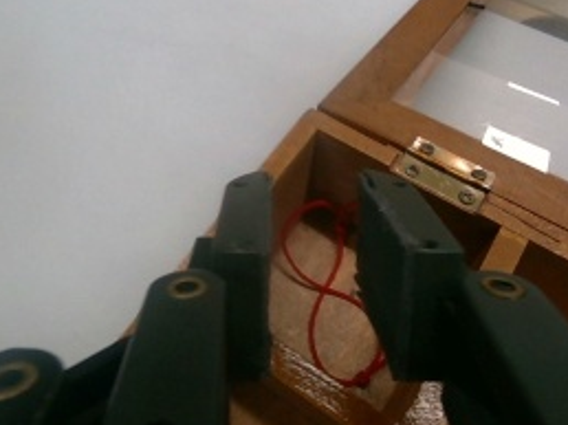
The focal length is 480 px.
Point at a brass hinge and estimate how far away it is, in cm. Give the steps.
Position in the image: (432, 168)
Opposite edges: (401, 152), (486, 194)
Span in the image = sqrt((486 - 401)^2 + (194 - 152)^2) = 95 px
Physical span: about 2.5 cm
Depth = focal length * physical span / span in the image = 480 * 2.5 / 95 = 12.6 cm
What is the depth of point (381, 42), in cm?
17.0
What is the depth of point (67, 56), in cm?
22.9
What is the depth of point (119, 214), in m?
0.187
